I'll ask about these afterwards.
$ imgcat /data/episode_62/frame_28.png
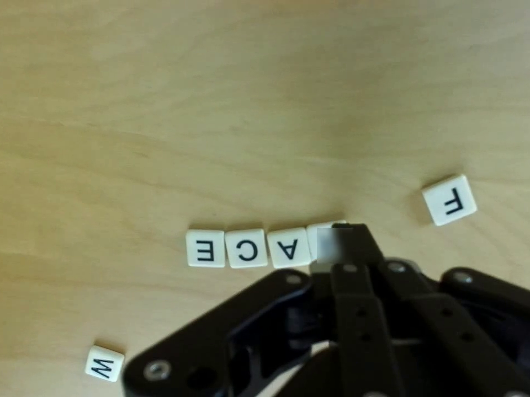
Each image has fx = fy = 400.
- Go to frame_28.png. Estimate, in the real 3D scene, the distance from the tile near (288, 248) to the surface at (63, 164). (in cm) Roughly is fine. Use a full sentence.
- The vector from the tile near (288, 248) to the surface at (63, 164) has a length of 11 cm.
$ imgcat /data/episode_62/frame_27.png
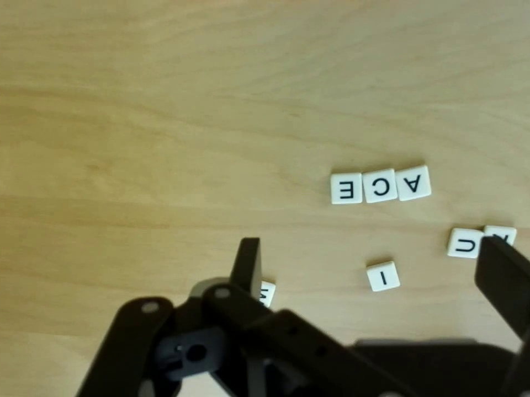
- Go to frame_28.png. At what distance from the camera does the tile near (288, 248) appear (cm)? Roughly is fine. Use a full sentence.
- The image puts the tile near (288, 248) at a depth of 19 cm.
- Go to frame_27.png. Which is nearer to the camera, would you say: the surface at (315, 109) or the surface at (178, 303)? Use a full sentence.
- Out of the surface at (315, 109) and the surface at (178, 303), closest to the camera is the surface at (315, 109).
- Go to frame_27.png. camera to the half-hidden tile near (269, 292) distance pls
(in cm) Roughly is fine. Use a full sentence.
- The camera sees the half-hidden tile near (269, 292) at a depth of 28 cm.
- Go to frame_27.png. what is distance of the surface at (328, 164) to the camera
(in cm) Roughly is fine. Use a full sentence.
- The surface at (328, 164) has a depth from the camera of 24 cm.
